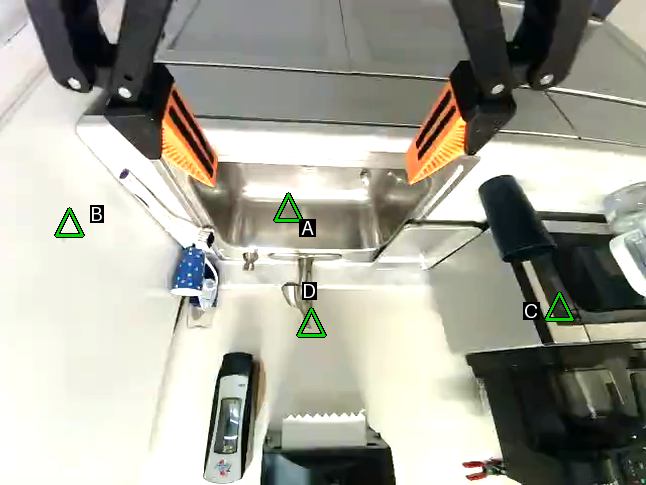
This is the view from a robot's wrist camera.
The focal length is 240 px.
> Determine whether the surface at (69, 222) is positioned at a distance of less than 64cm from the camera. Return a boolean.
True
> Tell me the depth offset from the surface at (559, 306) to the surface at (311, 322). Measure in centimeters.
36.5
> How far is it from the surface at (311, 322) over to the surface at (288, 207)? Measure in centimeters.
42.3
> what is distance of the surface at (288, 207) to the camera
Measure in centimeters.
87.3
